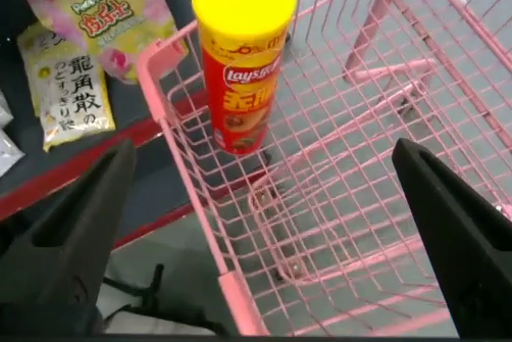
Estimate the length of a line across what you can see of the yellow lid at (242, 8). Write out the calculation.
Real size ≈ 6.5 cm
Edges: (193, 8), (294, 8)
Apparent size = 294 - 193 = 101 px
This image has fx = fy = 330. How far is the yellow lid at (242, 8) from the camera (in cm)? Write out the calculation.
Distance = focal length * real size / apparent size = 330 * 6.5 / 101 = 21.2 cm
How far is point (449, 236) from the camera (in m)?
0.087
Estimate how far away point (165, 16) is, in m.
0.489
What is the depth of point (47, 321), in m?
0.061
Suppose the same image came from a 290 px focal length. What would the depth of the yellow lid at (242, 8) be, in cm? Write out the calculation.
Distance = focal length * real size / apparent size = 290 * 6.5 / 101 = 18.7 cm
